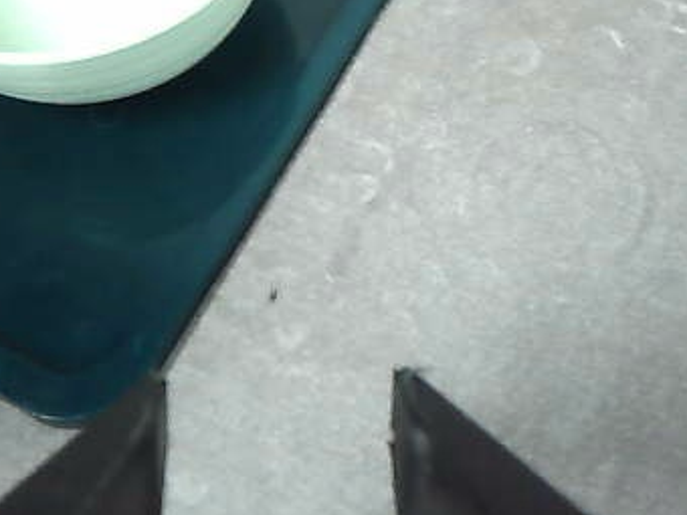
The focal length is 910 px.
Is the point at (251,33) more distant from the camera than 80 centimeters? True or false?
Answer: false
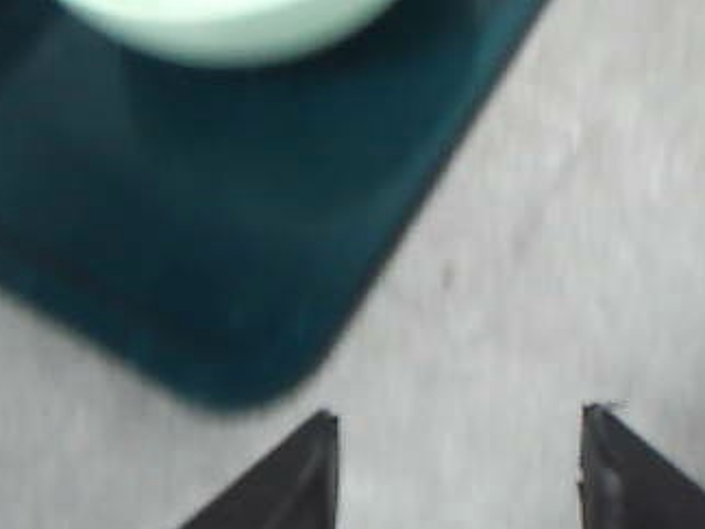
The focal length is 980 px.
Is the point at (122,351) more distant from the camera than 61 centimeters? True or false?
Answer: false
